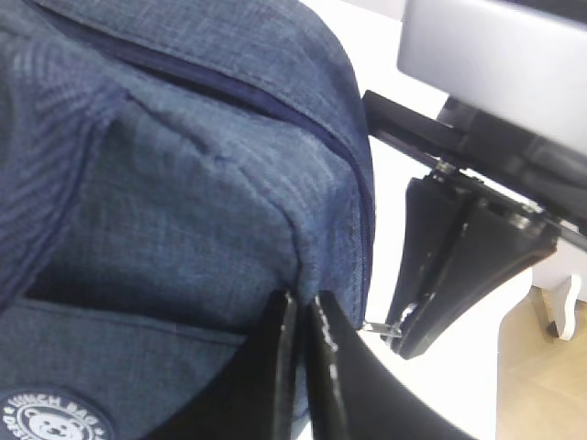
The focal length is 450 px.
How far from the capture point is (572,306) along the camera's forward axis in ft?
3.491

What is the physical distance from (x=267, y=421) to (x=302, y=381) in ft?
0.157

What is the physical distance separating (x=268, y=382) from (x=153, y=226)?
43 mm

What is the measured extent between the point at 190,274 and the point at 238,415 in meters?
0.043

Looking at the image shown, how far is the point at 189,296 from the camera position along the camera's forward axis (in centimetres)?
10.6

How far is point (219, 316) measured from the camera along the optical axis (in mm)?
108

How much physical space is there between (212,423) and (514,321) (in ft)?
4.037

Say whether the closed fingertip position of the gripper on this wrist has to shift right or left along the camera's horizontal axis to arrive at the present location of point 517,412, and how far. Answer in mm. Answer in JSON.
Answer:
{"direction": "right", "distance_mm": 485}

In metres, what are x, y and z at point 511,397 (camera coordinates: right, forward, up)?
(0.481, 1.007, -0.426)

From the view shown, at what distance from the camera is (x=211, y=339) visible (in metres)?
0.109

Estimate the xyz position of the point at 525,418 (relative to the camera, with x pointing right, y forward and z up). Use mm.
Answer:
(500, 983, -462)

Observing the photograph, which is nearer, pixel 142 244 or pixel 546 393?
pixel 142 244

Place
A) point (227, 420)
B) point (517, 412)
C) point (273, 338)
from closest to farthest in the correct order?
point (227, 420)
point (273, 338)
point (517, 412)

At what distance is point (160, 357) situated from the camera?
11.0cm

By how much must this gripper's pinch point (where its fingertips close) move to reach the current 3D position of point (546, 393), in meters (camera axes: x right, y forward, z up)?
(0.565, 0.903, -0.393)

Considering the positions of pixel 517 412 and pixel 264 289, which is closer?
pixel 264 289

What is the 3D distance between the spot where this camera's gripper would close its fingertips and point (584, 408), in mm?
1181

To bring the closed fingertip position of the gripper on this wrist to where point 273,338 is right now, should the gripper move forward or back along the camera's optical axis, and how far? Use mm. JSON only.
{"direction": "back", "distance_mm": 29}

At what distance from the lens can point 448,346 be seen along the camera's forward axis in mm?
281

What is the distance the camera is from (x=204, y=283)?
10.5 centimetres

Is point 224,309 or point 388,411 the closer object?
point 388,411

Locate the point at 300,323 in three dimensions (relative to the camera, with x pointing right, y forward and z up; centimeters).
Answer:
(0.2, 10.5, -2.8)

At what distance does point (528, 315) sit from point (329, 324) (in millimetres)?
1226

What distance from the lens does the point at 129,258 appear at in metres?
0.102

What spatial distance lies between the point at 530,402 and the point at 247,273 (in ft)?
3.707

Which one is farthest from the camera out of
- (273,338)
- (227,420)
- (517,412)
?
(517,412)

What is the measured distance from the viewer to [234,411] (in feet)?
0.224
